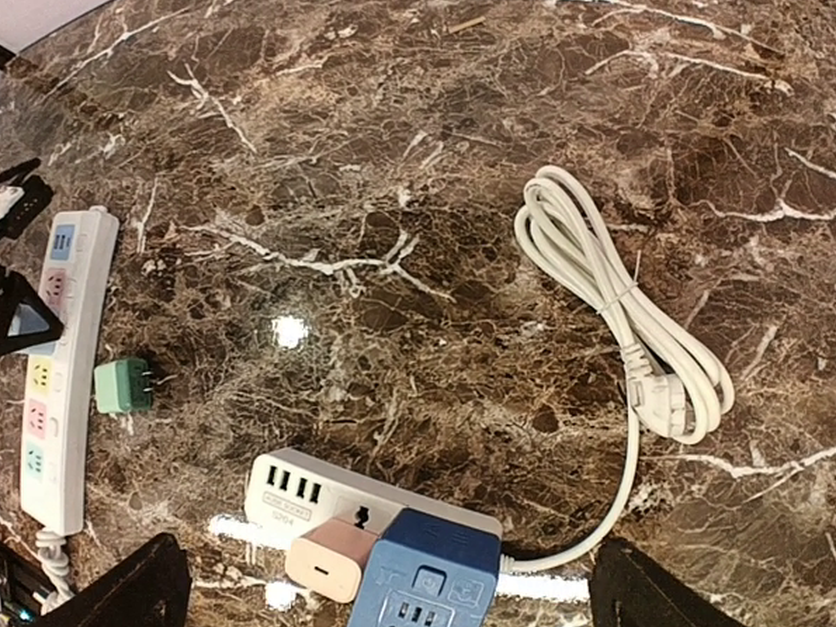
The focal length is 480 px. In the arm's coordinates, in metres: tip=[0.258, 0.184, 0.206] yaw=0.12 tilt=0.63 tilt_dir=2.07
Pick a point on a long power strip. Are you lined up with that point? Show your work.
Long power strip: pixel (83, 236)
Where the gripper would land if lowered straight down: (479, 454)
Offset right in the image ≈ -0.329 m
Offset up in the image ≈ 0.170 m
Image right, in the arm's axes = (cos(yaw), sin(yaw)) = (cos(0.12), sin(0.12)) = (0.993, 0.120)
Image up, in the arm's axes = (-sin(yaw), cos(yaw)) = (-0.120, 0.993)
Move = offset right × image right + offset up × image up = -0.329 × (0.993, 0.120) + 0.170 × (-0.120, 0.993) = (-0.347, 0.129) m
New position = tip + move = (0.258, 0.184) + (-0.347, 0.129) = (-0.089, 0.313) m
Length of the move = √((-0.347)² + 0.129²) = 0.370 m
Lined up (within 0.02 m)? 0.370 ≥ 0.02, so no
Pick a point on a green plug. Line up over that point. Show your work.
Green plug: pixel (120, 381)
Where the gripper would land if lowered straight down: (479, 454)
Offset right in the image ≈ -0.268 m
Offset up in the image ≈ 0.043 m
Image right, in the arm's axes = (cos(yaw), sin(yaw)) = (cos(0.12), sin(0.12)) = (0.993, 0.120)
Image up, in the arm's axes = (-sin(yaw), cos(yaw)) = (-0.120, 0.993)
Move = offset right × image right + offset up × image up = -0.268 × (0.993, 0.120) + 0.043 × (-0.120, 0.993) = (-0.271, 0.011) m
New position = tip + move = (0.258, 0.184) + (-0.271, 0.011) = (-0.013, 0.195) m
Length of the move = √((-0.271)² + 0.011²) = 0.271 m
Lined up before the move (within 0.02 m)? 0.271 ≥ 0.02, so no
